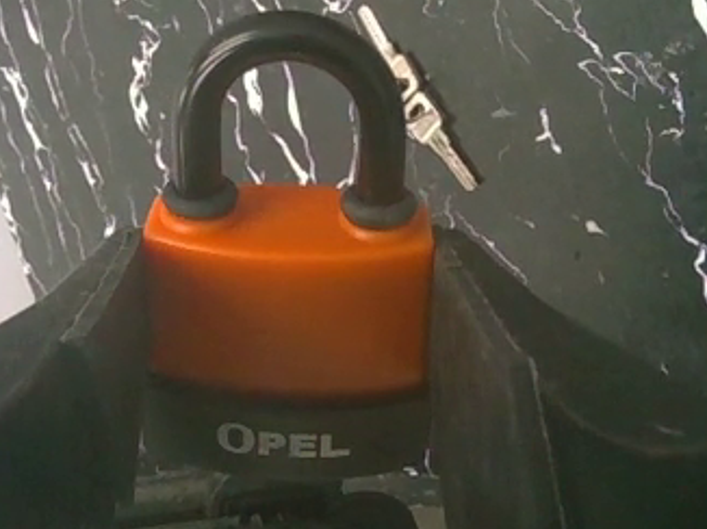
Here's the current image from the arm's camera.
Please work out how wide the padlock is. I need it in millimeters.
roughly 40 mm
